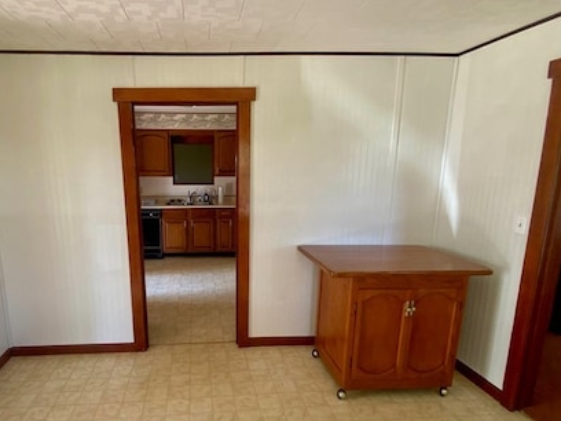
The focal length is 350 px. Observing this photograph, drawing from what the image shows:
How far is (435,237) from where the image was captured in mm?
3088

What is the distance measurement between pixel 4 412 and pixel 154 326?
1435 millimetres

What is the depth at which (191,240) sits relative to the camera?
5702 millimetres

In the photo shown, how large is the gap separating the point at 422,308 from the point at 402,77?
5.49ft

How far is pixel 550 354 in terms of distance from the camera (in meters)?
3.20

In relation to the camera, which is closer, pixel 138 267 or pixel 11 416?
pixel 11 416

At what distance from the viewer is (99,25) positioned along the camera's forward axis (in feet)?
6.48

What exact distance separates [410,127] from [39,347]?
3.43 metres

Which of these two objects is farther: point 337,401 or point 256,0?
point 337,401

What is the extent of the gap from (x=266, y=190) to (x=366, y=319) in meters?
1.18

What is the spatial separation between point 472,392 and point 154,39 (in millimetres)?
3158

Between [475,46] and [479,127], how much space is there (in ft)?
1.80

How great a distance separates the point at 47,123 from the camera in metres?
2.35

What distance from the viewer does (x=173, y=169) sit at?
5937 millimetres

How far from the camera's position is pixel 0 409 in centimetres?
186

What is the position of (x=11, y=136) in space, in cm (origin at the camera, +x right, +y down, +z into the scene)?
(-196, -54, 229)

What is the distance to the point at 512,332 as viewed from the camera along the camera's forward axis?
2.45m

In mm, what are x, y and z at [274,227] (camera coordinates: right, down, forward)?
(-80, 151, 2856)

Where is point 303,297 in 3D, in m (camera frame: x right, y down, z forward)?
(0.16, 0.75, 2.98)

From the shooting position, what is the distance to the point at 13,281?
238 cm

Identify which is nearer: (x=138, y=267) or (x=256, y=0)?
(x=256, y=0)
